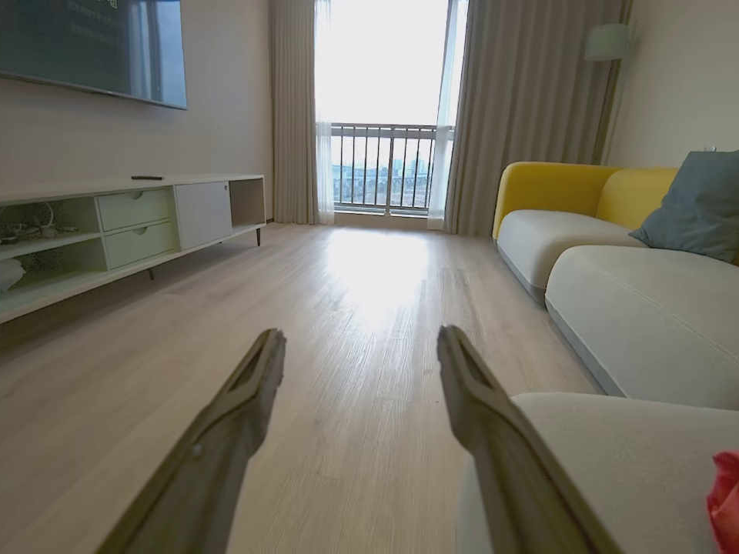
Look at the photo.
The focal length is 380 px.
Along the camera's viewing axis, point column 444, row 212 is 12.0 ft out.
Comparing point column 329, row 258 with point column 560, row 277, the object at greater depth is point column 329, row 258.
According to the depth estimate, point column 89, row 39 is 5.0 ft from the camera.
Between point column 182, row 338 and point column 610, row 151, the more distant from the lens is point column 610, row 151.
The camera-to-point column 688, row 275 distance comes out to 3.5 ft.
